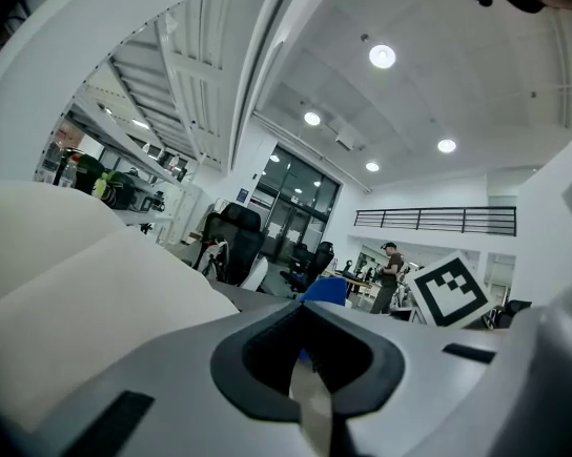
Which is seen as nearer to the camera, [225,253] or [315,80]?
[225,253]

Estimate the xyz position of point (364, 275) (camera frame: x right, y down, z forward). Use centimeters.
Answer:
(330.4, 203.9, 615.8)

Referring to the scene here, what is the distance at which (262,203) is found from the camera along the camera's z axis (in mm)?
5914

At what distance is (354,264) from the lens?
6.853 meters

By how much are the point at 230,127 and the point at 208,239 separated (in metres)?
2.082

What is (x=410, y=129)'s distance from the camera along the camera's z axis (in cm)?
374.0

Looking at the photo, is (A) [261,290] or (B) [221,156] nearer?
(A) [261,290]

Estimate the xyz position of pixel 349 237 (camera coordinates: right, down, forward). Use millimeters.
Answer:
(2874, 437, 6854)

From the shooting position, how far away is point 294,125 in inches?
217.77

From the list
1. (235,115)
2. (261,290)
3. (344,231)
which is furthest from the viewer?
(344,231)

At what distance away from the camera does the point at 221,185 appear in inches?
201.10

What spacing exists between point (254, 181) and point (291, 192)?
5.183 feet

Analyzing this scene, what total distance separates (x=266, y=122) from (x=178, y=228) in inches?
183.19

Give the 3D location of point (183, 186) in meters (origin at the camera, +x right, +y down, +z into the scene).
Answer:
(-1.325, -0.533, 1.847)

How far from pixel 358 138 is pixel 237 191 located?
4898 millimetres

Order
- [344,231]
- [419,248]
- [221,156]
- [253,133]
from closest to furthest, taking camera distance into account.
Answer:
[221,156]
[419,248]
[253,133]
[344,231]

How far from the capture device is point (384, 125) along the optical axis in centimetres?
417.1

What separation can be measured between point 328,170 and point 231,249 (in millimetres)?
6291

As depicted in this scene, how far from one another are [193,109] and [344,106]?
14.789ft

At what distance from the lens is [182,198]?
1974mm

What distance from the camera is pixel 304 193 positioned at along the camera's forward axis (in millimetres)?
6492

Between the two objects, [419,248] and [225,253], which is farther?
[419,248]

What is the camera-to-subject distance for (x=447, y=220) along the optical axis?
11.670ft
